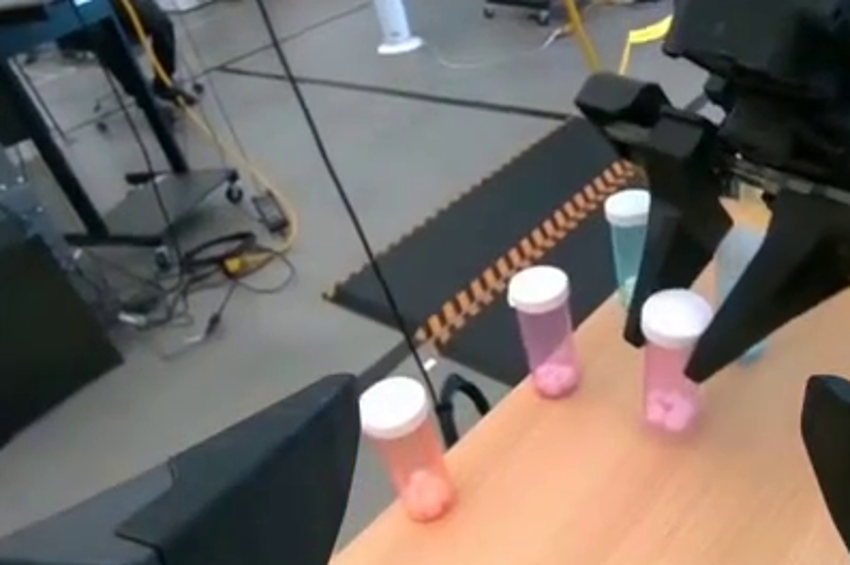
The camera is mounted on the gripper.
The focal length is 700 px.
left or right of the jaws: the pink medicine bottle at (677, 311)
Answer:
Relative to my fingers, the pink medicine bottle at (677, 311) is on my right.
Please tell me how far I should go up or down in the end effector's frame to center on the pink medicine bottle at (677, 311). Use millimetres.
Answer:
In the gripper's frame, the vertical correction needed to align with the pink medicine bottle at (677, 311) is 40 mm down.
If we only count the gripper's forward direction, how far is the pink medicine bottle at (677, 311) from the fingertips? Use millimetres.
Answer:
Only counting the approach direction, the pink medicine bottle at (677, 311) is forward of the fingertip plane by 150 mm.
